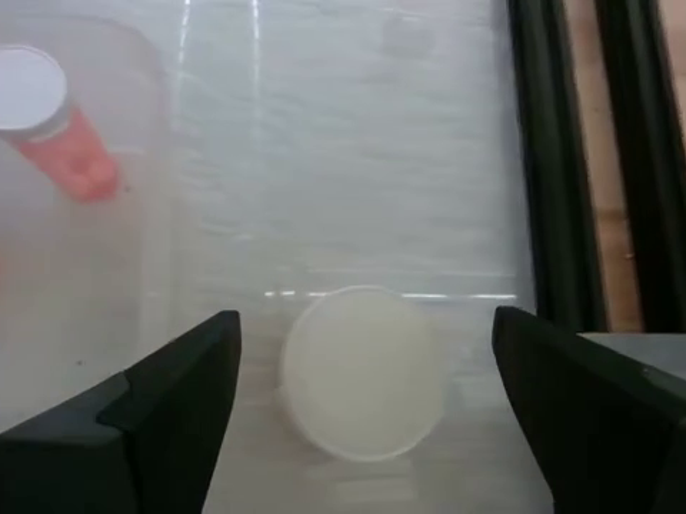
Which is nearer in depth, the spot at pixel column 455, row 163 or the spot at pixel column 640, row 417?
The spot at pixel column 640, row 417
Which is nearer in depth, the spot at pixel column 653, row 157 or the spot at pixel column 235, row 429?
The spot at pixel column 235, row 429
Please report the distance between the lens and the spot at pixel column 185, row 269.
About 18.6cm
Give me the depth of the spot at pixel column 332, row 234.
About 19.8cm
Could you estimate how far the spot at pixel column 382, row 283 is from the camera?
About 19.6cm
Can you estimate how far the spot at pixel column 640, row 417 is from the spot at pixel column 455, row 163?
About 16.2cm
